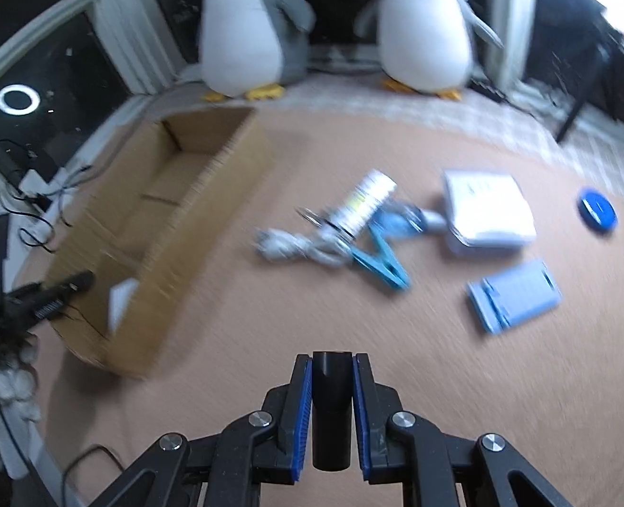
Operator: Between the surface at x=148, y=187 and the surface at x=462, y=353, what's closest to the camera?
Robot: surface at x=462, y=353
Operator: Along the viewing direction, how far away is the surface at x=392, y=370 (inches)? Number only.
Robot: 6.8
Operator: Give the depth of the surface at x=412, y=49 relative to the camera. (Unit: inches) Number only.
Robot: 10.9
